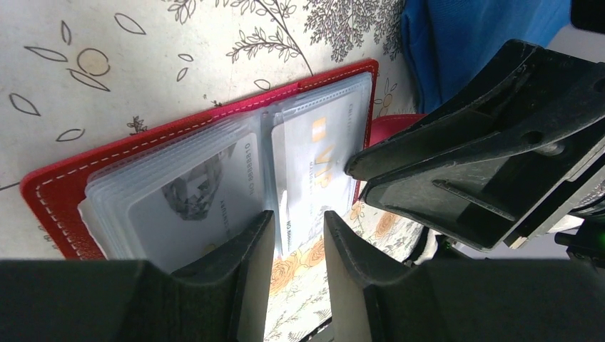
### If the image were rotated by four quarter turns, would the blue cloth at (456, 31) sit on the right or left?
right

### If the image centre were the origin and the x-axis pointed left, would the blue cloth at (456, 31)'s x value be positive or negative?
negative

